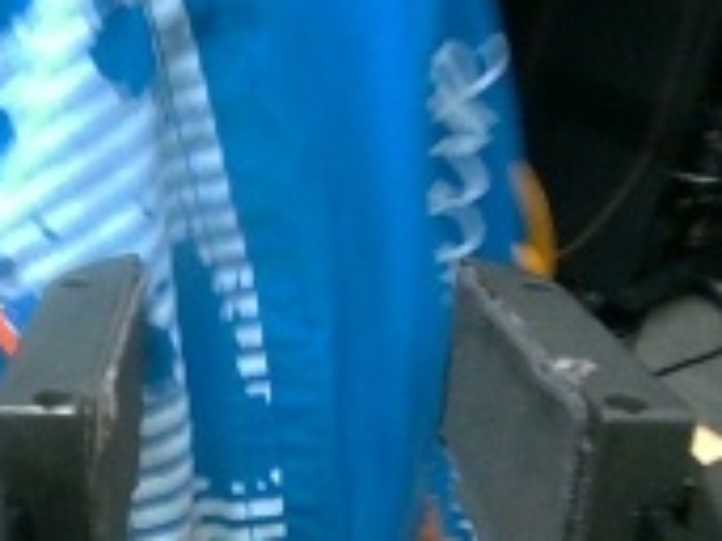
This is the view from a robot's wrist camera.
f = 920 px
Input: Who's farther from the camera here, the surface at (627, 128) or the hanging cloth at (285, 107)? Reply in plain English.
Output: The surface at (627, 128) is the more distant one.
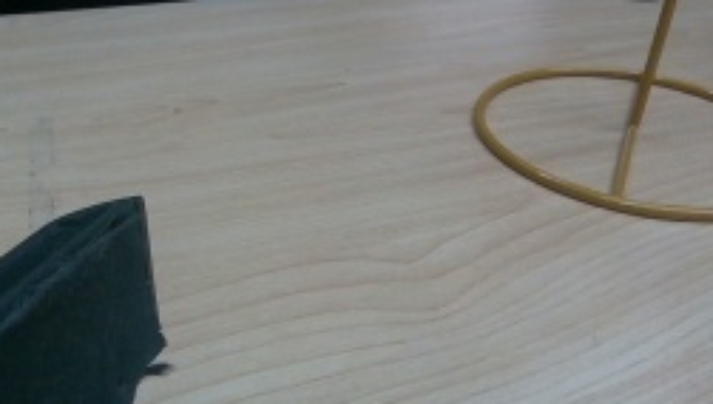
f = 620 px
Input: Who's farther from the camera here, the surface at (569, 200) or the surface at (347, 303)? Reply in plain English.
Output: The surface at (569, 200) is the more distant one.
